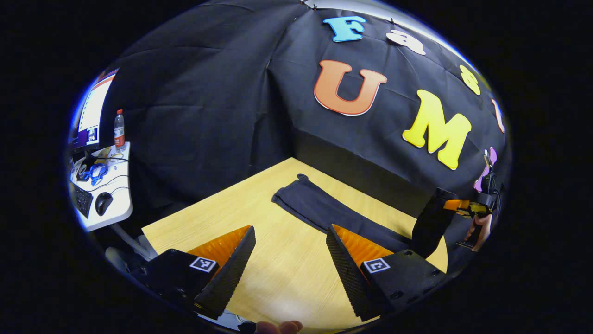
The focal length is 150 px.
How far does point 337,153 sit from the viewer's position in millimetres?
661

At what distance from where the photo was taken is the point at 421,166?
47.4 centimetres

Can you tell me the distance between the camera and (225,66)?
471 millimetres

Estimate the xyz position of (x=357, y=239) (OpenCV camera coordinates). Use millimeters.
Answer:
(55, 70, 108)

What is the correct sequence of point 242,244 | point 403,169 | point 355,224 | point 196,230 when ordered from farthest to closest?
1. point 403,169
2. point 355,224
3. point 196,230
4. point 242,244

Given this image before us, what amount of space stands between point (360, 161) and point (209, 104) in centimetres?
74.9

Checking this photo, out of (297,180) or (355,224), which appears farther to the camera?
(297,180)

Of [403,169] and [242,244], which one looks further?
[403,169]

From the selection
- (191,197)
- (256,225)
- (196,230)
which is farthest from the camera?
(191,197)

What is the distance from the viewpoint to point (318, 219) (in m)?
0.41

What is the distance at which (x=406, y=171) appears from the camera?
1.705 feet

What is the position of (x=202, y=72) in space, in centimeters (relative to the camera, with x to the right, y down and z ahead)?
(-40.9, -48.2, 41.9)

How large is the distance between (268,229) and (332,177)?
49.0 cm

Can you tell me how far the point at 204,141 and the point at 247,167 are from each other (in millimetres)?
313

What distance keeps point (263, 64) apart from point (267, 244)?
86.8 centimetres

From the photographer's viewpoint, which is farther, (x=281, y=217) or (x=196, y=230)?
(x=281, y=217)

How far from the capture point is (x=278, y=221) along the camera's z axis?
376 mm

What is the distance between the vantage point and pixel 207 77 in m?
0.45

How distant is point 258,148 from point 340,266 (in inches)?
32.12

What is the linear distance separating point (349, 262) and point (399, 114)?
653 millimetres

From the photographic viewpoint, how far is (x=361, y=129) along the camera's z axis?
0.57 metres

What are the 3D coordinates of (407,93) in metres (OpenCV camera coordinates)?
(0.477, -0.362, 0.414)

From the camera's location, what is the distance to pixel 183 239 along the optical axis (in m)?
0.22
